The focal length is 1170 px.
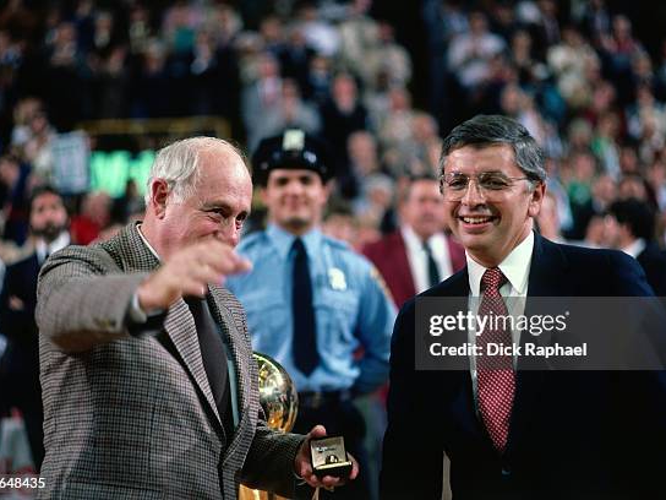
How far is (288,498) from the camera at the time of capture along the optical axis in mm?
3682

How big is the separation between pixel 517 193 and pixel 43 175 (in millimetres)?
9558

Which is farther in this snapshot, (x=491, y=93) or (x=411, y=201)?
(x=491, y=93)

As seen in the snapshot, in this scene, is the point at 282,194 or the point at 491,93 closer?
the point at 282,194

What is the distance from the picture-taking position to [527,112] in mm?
15375

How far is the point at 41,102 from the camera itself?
48.8ft

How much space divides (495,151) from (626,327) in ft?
2.18

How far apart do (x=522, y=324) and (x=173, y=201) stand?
110 cm

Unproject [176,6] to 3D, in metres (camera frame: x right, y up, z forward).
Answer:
(-2.21, 3.44, 16.56)

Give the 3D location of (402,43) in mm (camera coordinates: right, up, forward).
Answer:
(1126, 3358, 18972)

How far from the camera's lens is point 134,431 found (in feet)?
10.2

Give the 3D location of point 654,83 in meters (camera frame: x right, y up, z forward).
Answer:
(4.86, 2.51, 17.58)

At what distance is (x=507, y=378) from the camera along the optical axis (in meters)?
3.47

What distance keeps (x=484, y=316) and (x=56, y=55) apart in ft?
42.0

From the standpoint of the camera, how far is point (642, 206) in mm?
7145

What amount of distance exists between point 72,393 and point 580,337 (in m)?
1.48

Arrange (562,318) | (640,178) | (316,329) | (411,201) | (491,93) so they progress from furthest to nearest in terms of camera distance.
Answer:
(491,93) > (640,178) > (411,201) > (316,329) > (562,318)

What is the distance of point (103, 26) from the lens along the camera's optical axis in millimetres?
15853

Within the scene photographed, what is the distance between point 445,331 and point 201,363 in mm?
789

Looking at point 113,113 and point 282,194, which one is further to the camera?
point 113,113

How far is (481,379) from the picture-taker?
3.51 meters

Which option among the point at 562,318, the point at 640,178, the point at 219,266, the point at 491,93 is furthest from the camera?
the point at 491,93

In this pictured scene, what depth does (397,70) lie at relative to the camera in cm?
1679
